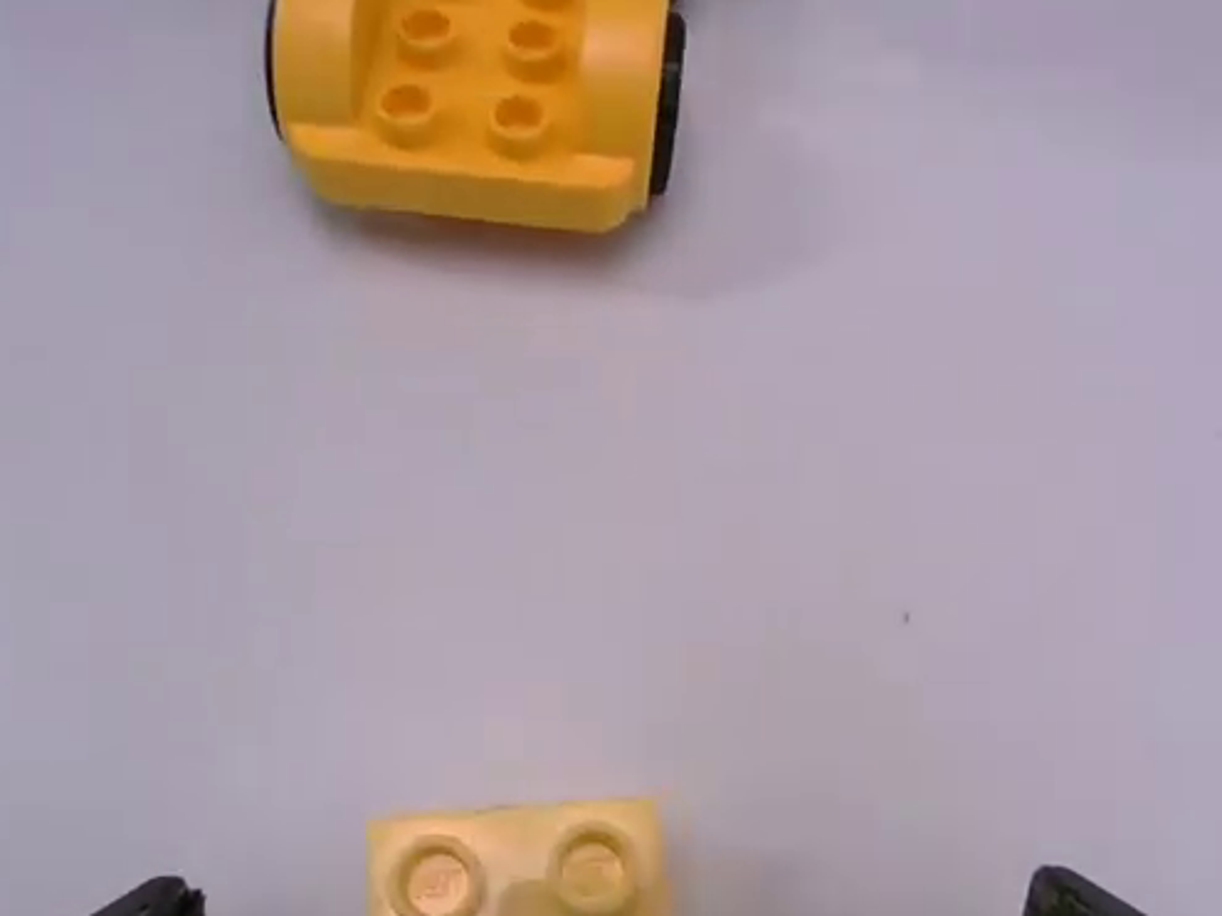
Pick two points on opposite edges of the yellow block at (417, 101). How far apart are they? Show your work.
Real size ≈ 5.4 cm
Edge pixels: (272, 101), (655, 101)
Size in pixels = 655 − 272 = 383 px
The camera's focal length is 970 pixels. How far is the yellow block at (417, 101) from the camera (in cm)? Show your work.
Distance = focal length × real size / size in pixels = 970 × 5.4 / 383 = 13.7 cm
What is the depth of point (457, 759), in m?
0.12
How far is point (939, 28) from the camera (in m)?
0.18
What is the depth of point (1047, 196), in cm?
16.6
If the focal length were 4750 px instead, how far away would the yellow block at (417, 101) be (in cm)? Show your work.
Distance = focal length × real size / size in pixels = 4750 × 5.4 / 383 = 67.0 cm
